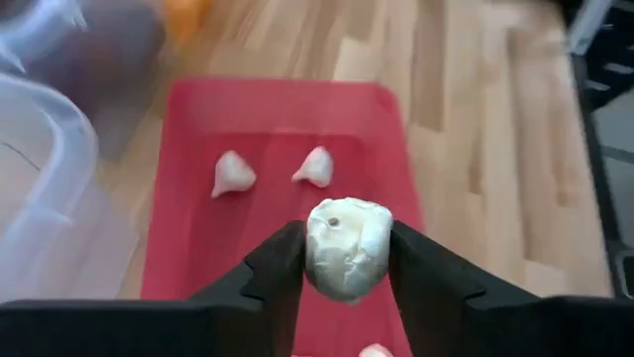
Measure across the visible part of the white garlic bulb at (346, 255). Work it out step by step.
Actual size ~ 3.1 cm
Edges: (342, 301), (352, 198)
Apparent size = sqrt((352 - 342)**2 + (301 - 198)**2) = 103 px
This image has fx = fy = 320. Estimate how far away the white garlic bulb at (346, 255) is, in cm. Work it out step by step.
Depth = focal length * actual size / apparent size = 320 * 3.1 / 103 = 9.6 cm
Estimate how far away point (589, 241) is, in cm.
33.7
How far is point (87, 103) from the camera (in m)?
0.291
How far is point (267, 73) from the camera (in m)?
0.352
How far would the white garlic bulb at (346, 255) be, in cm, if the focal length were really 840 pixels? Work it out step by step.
Depth = focal length * actual size / apparent size = 840 * 3.1 / 103 = 25.3 cm
